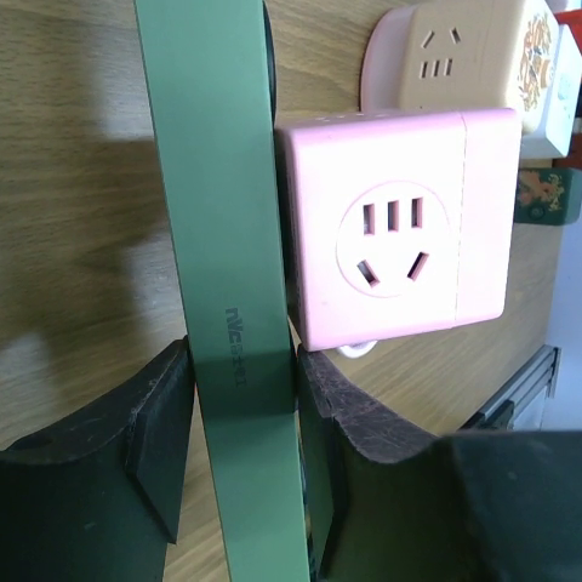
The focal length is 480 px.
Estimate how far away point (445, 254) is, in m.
0.12
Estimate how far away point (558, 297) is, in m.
0.74
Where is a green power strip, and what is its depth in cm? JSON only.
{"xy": [204, 47], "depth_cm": 10.4}
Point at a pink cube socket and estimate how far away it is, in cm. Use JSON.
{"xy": [403, 197], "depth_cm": 11.7}
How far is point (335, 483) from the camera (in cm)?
6.7
